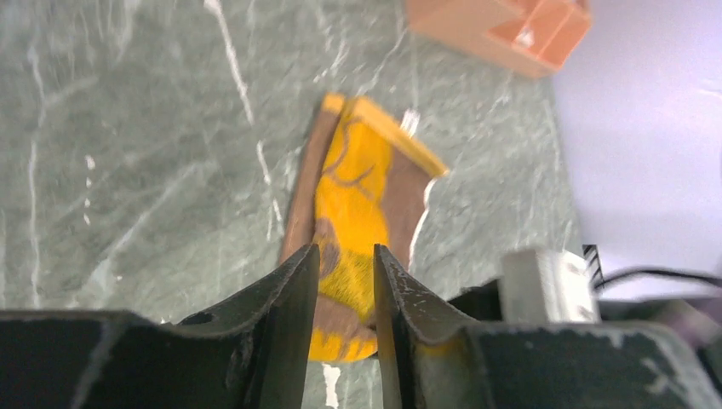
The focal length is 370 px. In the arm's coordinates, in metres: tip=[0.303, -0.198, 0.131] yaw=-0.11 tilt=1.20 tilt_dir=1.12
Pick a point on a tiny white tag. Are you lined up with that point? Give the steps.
Tiny white tag: at (415, 118)
Going straight down, the gripper lands at: (228, 258)
Gap right in the image ~ 0.184 m
Gap up in the image ~ 0.152 m
Image right, in the arm's axes = (cos(yaw), sin(yaw)) = (cos(-0.11), sin(-0.11)) = (0.994, -0.110)
Image up, in the arm's axes = (-sin(yaw), cos(yaw)) = (0.110, 0.994)
Move = gap right * image right + gap up * image up = 0.184 * (0.994, -0.110) + 0.152 * (0.110, 0.994) = (0.200, 0.131) m
Target = tip + move = (0.303, -0.198) + (0.200, 0.131) = (0.503, -0.067) m
Distance to move = sqrt(0.200**2 + 0.131**2) = 0.239 m
Lined up (within 0.02 m)? 0.239 >= 0.02, so no
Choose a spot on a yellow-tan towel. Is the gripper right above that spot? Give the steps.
Yellow-tan towel: at (369, 169)
Going straight down, the gripper lands at: (228, 258)
Gap right in the image ~ 0.103 m
Gap up in the image ~ 0.075 m
Image right, in the arm's axes = (cos(yaw), sin(yaw)) = (cos(-0.11), sin(-0.11)) = (0.994, -0.110)
Image up, in the arm's axes = (-sin(yaw), cos(yaw)) = (0.110, 0.994)
Move = gap right * image right + gap up * image up = 0.103 * (0.994, -0.110) + 0.075 * (0.110, 0.994) = (0.111, 0.063) m
Target = tip + move = (0.303, -0.198) + (0.111, 0.063) = (0.414, -0.135) m
Distance to move = sqrt(0.111**2 + 0.063**2) = 0.128 m
Lined up (within 0.02 m)? 0.128 >= 0.02, so no
